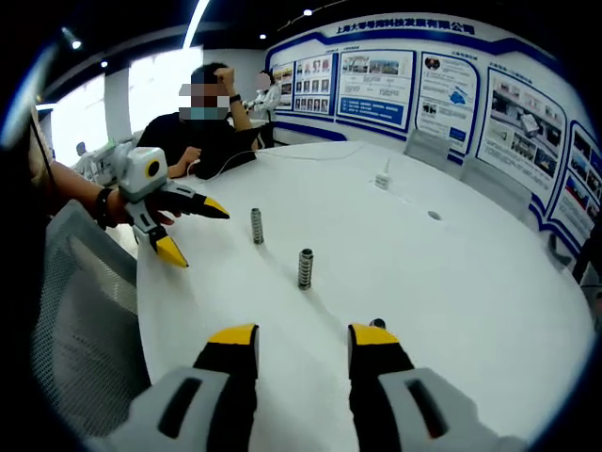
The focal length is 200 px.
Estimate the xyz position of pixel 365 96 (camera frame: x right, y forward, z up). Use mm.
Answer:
(792, 2061, 1766)

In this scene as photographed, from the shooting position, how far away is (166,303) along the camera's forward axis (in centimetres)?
19.6

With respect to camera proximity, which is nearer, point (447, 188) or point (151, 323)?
point (151, 323)

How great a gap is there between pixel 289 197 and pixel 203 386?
406 millimetres

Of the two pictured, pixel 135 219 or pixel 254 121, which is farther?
pixel 254 121

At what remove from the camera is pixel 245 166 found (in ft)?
1.983

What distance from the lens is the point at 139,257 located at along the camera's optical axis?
0.251 m

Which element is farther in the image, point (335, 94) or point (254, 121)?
point (335, 94)

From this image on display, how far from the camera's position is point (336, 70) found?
2.186 m

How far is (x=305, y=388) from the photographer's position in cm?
14.1

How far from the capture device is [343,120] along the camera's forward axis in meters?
2.537

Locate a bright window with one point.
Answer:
(155,89)

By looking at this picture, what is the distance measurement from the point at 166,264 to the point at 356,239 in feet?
1.012

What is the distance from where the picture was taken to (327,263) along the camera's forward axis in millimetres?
276

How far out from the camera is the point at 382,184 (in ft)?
1.604

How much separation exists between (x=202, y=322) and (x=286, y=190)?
344mm

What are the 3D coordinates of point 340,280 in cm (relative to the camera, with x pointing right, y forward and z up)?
(4.8, 25.2, -6.3)

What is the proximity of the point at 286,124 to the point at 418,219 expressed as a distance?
4088 millimetres
